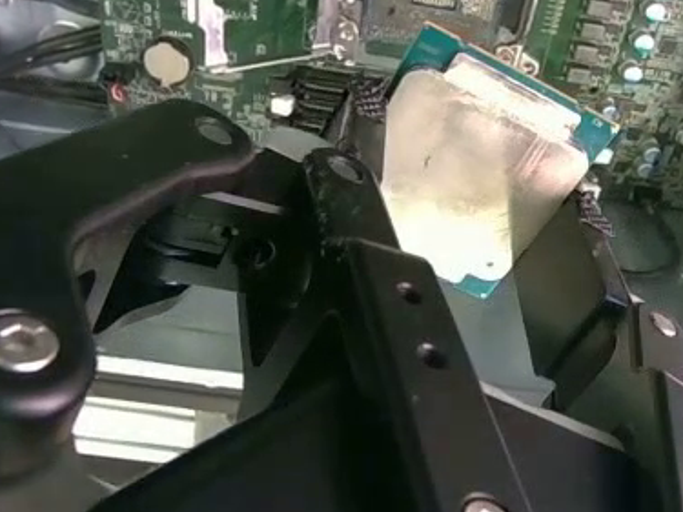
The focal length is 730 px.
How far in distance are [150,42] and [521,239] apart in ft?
0.760

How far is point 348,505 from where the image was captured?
6.8 centimetres

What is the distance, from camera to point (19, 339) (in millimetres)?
64

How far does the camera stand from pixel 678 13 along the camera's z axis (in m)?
0.290

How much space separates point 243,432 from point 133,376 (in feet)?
0.586

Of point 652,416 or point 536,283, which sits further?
point 536,283

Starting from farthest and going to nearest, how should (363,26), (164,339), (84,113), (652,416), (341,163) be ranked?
(84,113), (363,26), (164,339), (341,163), (652,416)

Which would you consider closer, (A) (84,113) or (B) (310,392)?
(B) (310,392)

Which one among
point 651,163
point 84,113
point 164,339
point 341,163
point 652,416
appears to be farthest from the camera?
point 84,113

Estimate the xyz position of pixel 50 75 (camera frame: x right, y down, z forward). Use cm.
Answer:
(-14.1, -8.8, 36.2)

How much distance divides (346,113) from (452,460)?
0.291ft

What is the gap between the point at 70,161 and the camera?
8.7cm

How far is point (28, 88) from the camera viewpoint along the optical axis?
0.365 m

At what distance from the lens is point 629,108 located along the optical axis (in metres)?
0.317

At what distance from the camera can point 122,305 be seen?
99 millimetres

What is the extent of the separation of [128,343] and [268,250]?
0.486 feet

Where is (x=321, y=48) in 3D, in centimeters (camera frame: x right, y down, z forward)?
(-0.9, -9.1, 31.7)

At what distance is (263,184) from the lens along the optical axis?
0.110m

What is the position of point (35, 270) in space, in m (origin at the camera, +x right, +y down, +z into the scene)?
(-0.029, 0.001, 0.071)

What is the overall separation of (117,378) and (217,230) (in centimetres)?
15.1

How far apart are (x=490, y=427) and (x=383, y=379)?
1.2cm

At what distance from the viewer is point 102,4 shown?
31.9 centimetres

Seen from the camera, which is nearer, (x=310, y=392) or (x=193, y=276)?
(x=310, y=392)
